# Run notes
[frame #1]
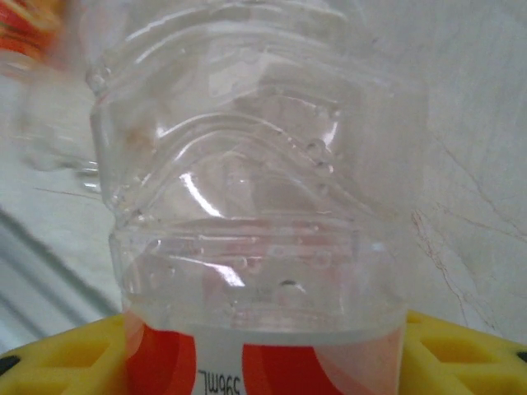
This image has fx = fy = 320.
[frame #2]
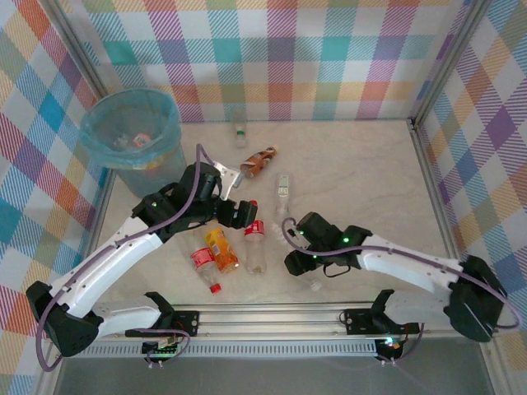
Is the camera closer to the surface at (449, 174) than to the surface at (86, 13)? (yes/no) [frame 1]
yes
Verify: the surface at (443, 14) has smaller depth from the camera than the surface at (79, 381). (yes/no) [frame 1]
no
